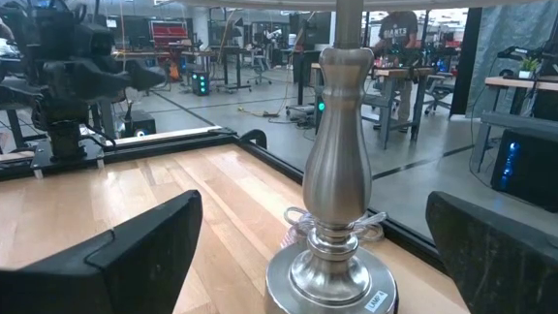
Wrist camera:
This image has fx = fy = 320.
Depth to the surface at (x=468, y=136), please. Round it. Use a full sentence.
From the viewpoint of this photo, the surface at (x=468, y=136) is 3.9 meters away.

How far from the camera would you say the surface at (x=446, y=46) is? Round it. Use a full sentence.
Seen from the camera, the surface at (x=446, y=46) lies at a depth of 4.2 meters.

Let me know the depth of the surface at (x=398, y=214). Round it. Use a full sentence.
The surface at (x=398, y=214) sits 2.1 meters from the camera.

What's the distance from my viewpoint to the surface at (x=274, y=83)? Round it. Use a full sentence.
The camera sees the surface at (x=274, y=83) at a depth of 5.4 meters.

